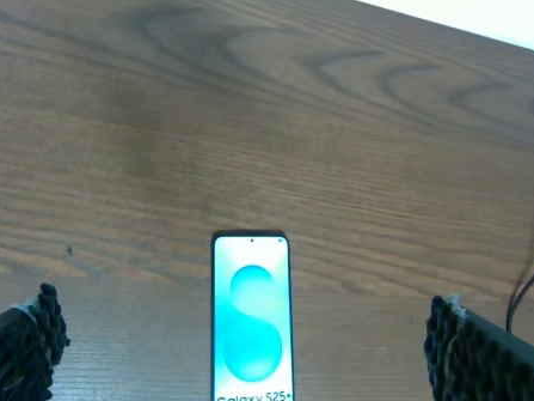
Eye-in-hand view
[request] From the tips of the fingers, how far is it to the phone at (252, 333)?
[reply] 27.3 cm
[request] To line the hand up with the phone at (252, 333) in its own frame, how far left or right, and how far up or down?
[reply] right by 0.3 cm and down by 20.1 cm
